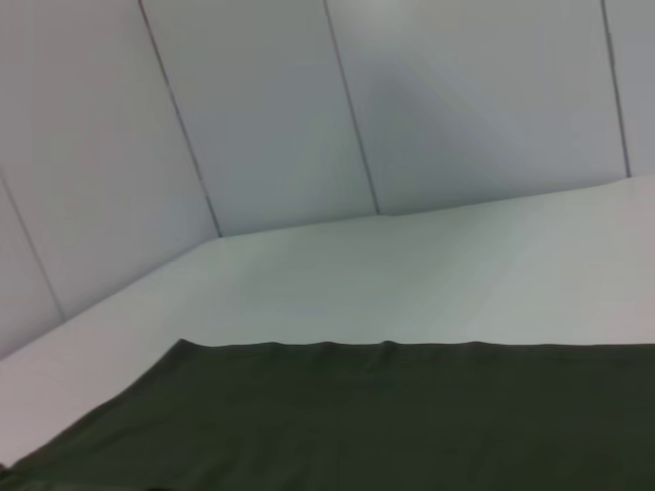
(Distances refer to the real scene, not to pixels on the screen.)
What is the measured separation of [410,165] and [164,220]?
0.48 meters

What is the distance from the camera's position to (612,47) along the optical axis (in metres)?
0.84

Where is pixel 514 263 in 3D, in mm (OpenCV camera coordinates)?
(204, 18, 702)

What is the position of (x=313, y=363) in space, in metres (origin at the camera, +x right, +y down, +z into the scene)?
(-0.019, 0.111, 0.593)

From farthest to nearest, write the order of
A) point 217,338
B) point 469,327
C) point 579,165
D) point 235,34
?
point 235,34, point 579,165, point 217,338, point 469,327

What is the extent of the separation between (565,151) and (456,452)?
24.64 inches

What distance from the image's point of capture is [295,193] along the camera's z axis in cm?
114.7

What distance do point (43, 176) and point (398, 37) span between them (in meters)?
0.59

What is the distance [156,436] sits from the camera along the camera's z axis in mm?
540

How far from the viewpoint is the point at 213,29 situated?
3.618ft

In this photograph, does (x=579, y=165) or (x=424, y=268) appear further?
(x=579, y=165)

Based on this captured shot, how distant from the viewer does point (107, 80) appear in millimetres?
1089

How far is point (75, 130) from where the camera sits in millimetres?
1026

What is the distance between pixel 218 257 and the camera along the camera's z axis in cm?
110.5

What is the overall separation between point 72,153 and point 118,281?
0.23 metres

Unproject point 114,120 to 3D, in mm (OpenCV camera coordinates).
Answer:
(-382, -222, 1090)

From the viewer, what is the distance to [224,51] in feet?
3.63

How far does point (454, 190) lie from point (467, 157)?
2.33 inches

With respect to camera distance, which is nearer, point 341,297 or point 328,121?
point 341,297

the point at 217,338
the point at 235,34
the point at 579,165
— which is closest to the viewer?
the point at 217,338

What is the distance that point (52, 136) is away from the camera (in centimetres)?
99.0

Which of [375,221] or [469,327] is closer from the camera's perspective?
[469,327]

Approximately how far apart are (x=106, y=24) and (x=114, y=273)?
438 mm
